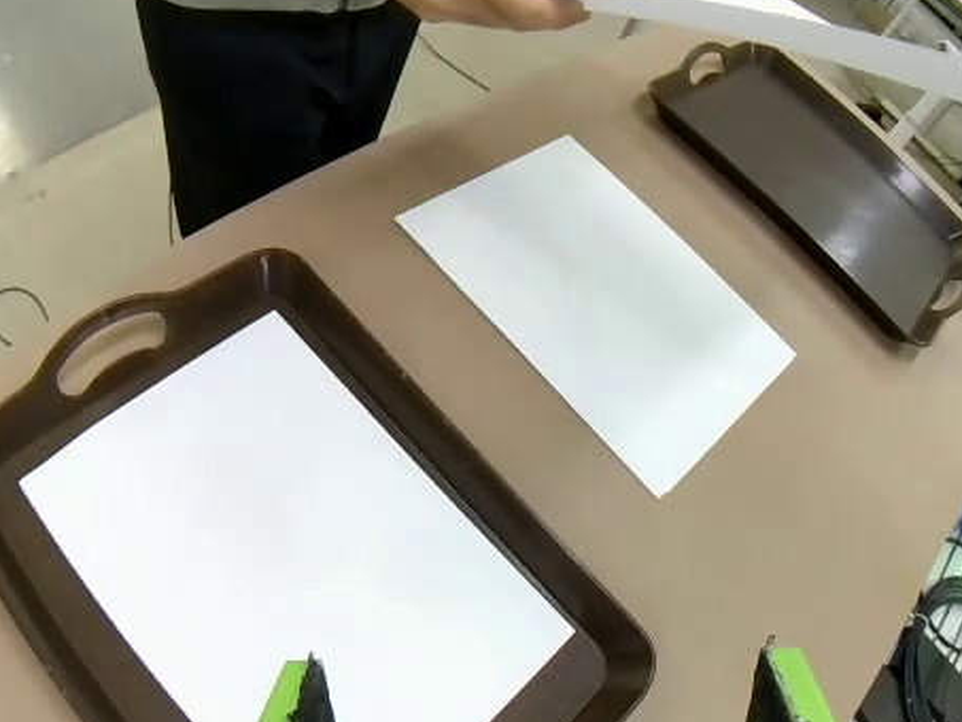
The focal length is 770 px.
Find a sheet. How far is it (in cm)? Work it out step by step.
Location: (606, 300)
Endpoints: (489, 174), (728, 428)
Size in the image = sqrt((728 - 489)^2 + (428 - 174)^2) = 349 px
Actual size ≈ 29.3 cm
Depth = focal length * actual size / size in the image = 770 * 29.3 / 349 = 64.6 cm
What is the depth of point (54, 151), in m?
1.54
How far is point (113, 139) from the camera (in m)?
1.61
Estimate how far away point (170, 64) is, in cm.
62.2
